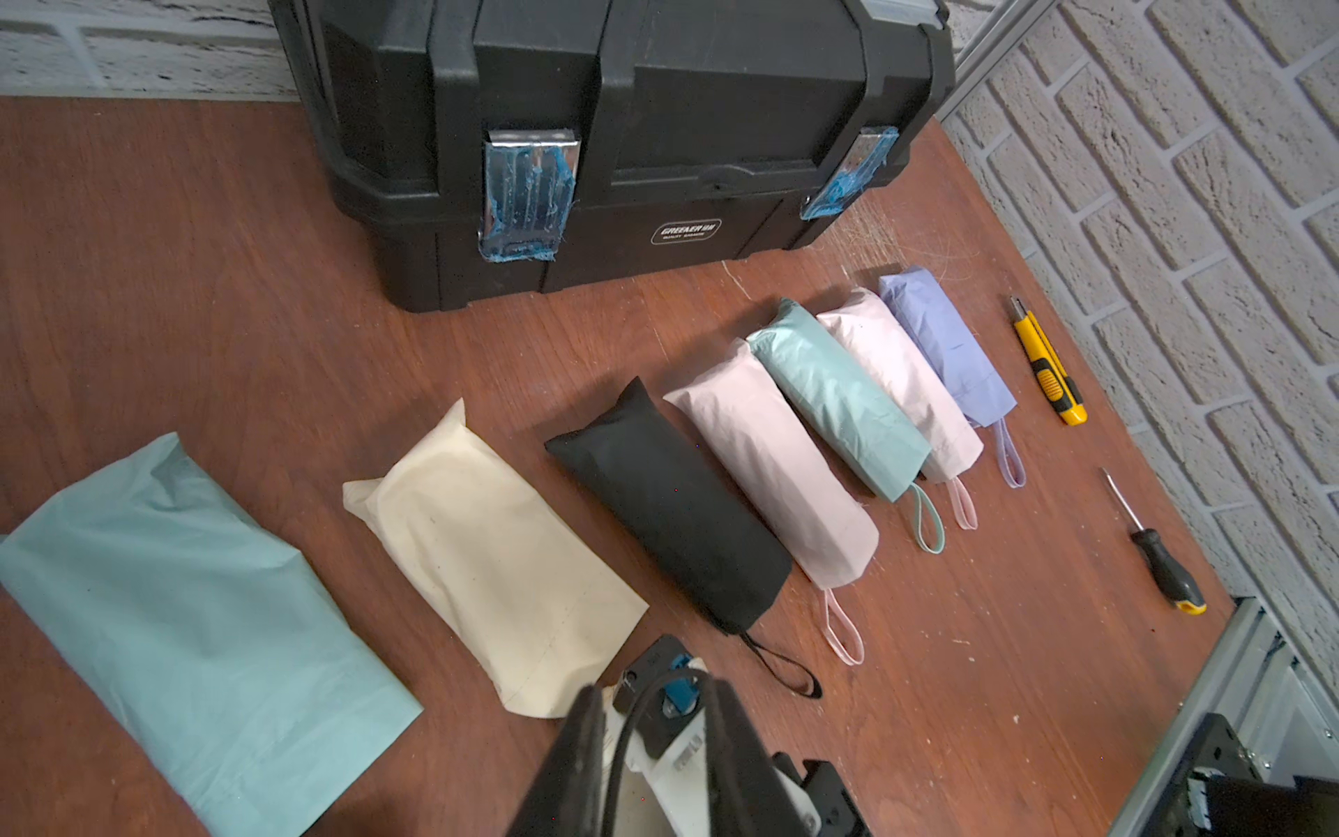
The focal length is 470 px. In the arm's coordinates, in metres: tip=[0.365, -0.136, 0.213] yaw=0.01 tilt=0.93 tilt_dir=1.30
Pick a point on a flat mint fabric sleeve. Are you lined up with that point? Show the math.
Flat mint fabric sleeve: pixel (188, 651)
Going straight down, the gripper lands at: (541, 667)
Error right in the picture ≈ -0.151 m
Error up in the picture ≈ 0.009 m
Picture right, in the arm's axes = (cos(yaw), sin(yaw)) = (cos(0.01), sin(0.01)) = (1.000, 0.010)
Picture up, in the arm's axes = (-sin(yaw), cos(yaw)) = (-0.010, 1.000)
Move = error right * picture right + error up * picture up = -0.151 * (1.000, 0.010) + 0.009 * (-0.010, 1.000) = (-0.151, 0.007) m
Goal = tip + move = (0.365, -0.136) + (-0.151, 0.007) = (0.214, -0.129) m
Distance to move = sqrt((-0.151)^2 + 0.007^2) = 0.151 m
Lined up (within 0.02 m)? 0.151 >= 0.02, so no
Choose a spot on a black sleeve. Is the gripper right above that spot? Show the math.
Black sleeve: pixel (674, 513)
Going straight down, the gripper lands at: (541, 667)
Error right in the picture ≈ 0.073 m
Error up in the picture ≈ 0.081 m
Picture right, in the arm's axes = (cos(yaw), sin(yaw)) = (cos(0.01), sin(0.01)) = (1.000, 0.010)
Picture up, in the arm's axes = (-sin(yaw), cos(yaw)) = (-0.010, 1.000)
Move = error right * picture right + error up * picture up = 0.073 * (1.000, 0.010) + 0.081 * (-0.010, 1.000) = (0.072, 0.082) m
Goal = tip + move = (0.365, -0.136) + (0.072, 0.082) = (0.437, -0.054) m
Distance to move = sqrt(0.072^2 + 0.082^2) = 0.109 m
Lined up (within 0.02 m)? 0.109 >= 0.02, so no
